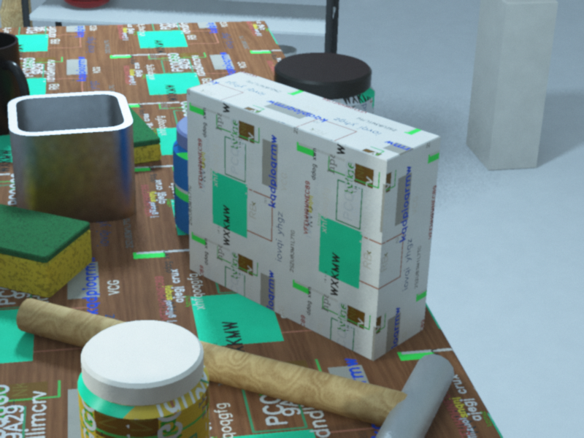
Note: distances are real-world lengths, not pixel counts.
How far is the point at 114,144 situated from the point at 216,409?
31.0cm

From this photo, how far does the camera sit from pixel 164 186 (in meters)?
1.057

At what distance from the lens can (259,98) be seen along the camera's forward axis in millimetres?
823

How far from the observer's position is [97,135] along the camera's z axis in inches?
37.34

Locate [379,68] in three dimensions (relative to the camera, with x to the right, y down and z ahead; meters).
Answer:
(0.316, -0.544, 3.979)

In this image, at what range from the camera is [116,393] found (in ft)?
1.935

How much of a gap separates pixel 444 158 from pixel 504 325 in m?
0.930

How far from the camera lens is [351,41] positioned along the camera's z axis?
4277 millimetres

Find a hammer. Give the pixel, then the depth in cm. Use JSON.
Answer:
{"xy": [280, 377], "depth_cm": 73.5}

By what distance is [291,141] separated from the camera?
77.9cm

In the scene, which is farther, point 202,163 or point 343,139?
point 202,163

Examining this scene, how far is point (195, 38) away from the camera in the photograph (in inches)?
58.73

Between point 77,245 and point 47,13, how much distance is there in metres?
1.704

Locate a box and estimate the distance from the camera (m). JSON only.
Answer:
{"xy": [312, 209], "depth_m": 0.787}

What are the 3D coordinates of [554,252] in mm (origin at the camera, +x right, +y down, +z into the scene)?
(651, 84, 2722)

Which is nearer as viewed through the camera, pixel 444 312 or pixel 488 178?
pixel 444 312

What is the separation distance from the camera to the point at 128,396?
0.589m

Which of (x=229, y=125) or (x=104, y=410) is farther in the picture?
(x=229, y=125)

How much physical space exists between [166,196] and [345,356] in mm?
311
